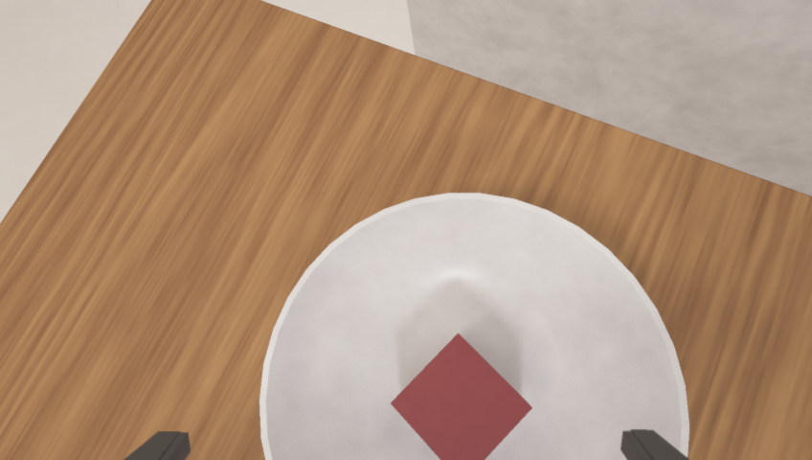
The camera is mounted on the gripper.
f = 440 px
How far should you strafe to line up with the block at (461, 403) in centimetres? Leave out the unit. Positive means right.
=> 2.5
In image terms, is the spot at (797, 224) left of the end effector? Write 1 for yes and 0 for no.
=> 0
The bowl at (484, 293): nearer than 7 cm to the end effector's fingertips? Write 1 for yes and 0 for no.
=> 0
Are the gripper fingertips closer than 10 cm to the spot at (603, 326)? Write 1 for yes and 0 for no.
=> 0
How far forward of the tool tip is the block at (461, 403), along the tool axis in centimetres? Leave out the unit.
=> 9.5
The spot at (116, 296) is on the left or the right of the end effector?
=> left
